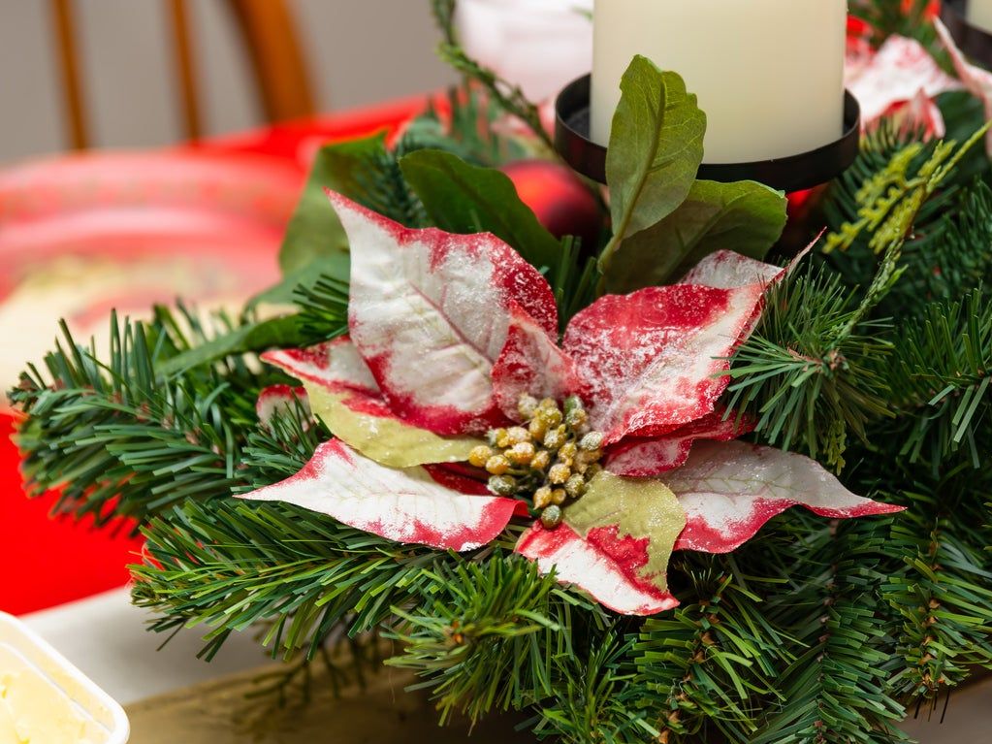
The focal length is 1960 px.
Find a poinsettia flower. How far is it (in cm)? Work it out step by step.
Position in the image: (544, 454)
Edges: (267, 356), (894, 507)
Apparent size = √((894 - 267)² + (507 - 356)²) = 645 px
Actual size ≈ 19.7 cm
Distance = focal length · actual size / apparent size = 1960 · 19.7 / 645 = 59.9 cm
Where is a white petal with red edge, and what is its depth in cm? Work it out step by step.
Position in the image: (391, 500)
Edges: (242, 495), (505, 527)
Apparent size = √((505 - 242)² + (527 - 495)²) = 265 px
Actual size ≈ 7.8 cm
Distance = focal length · actual size / apparent size = 1960 · 7.8 / 265 = 57.7 cm
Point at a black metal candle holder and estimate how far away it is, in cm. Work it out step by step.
Position in the image: (721, 173)
Edges: (556, 134), (852, 161)
Apparent size = √((852 - 556)² + (161 - 134)²) = 297 px
Actual size ≈ 9.4 cm
Distance = focal length · actual size / apparent size = 1960 · 9.4 / 297 = 62.0 cm
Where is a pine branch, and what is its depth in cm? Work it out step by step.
Position in the image: (272, 574)
Edges: (135, 566), (425, 581)
Apparent size = √((425 - 135)² + (581 - 566)²) = 290 px
Actual size ≈ 8.5 cm
Distance = focal length · actual size / apparent size = 1960 · 8.5 / 290 = 57.4 cm
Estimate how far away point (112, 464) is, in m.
0.648
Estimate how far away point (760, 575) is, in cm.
59.8
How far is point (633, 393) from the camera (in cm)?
59.7
